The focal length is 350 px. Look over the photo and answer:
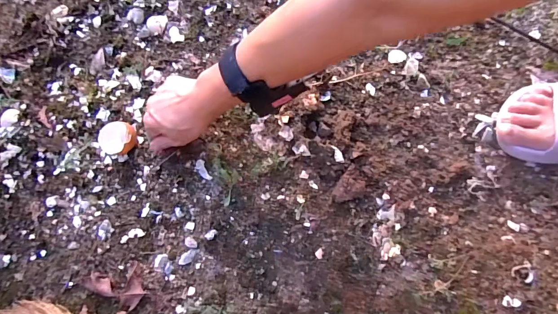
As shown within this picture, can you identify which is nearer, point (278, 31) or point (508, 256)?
point (278, 31)

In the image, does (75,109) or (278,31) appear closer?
(278,31)

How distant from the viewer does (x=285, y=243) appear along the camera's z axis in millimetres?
476

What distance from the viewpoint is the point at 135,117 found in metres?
0.527

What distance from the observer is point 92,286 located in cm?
46.1

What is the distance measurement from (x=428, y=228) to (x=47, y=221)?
53.3 centimetres

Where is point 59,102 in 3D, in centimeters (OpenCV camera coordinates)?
(-33.5, -8.3, 53.5)

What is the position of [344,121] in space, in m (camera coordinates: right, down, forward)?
(0.092, -0.050, 0.492)

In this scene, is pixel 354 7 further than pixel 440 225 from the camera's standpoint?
No

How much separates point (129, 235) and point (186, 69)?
0.845 feet

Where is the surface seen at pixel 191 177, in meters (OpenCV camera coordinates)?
(-0.126, 0.029, 0.503)

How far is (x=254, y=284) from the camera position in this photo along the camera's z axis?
0.466 metres

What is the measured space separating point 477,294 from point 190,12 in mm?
584

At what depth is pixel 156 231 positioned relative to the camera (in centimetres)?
48.6

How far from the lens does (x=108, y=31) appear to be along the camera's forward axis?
562 mm

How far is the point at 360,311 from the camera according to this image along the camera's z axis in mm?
454

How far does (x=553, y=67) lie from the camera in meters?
0.523

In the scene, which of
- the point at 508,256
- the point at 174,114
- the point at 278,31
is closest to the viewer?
the point at 278,31

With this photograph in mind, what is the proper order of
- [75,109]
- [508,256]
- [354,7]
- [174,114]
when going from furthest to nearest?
[75,109]
[508,256]
[174,114]
[354,7]

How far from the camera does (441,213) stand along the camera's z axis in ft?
1.607

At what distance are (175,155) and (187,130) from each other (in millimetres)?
89

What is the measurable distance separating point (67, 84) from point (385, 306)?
0.565 meters

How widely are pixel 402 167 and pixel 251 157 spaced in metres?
0.215
